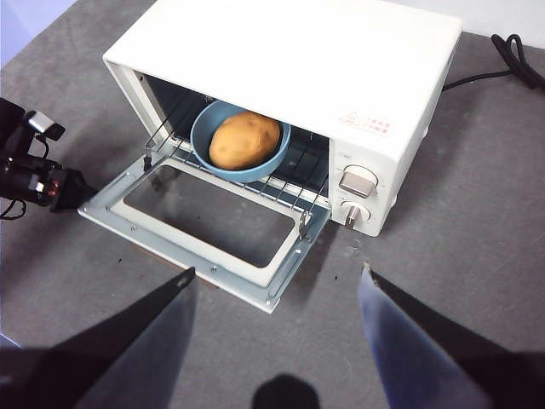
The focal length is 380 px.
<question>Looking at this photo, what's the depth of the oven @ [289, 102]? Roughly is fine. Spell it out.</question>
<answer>Three hundred eighty-one millimetres</answer>
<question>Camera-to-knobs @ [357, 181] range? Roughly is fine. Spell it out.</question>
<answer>Three hundred eighty-six millimetres</answer>
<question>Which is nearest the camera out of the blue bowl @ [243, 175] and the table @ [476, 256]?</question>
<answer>The blue bowl</answer>
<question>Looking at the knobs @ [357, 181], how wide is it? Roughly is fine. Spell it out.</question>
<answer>Thirty-five millimetres</answer>
